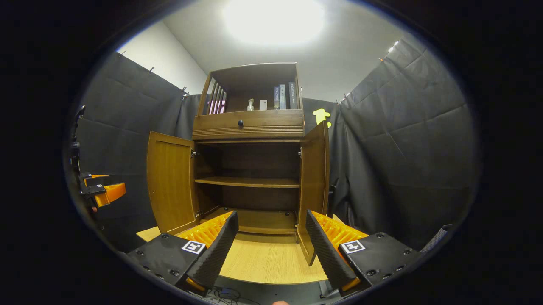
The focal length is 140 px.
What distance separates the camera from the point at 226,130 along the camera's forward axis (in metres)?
0.78

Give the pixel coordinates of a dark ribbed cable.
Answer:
(437, 239)

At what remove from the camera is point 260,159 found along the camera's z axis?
118.2 centimetres

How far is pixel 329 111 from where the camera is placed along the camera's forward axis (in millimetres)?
1503

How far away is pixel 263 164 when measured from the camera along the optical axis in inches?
46.42

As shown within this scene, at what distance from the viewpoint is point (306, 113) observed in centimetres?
153.9

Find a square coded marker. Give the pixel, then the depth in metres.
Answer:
[193,247], 0.059 metres
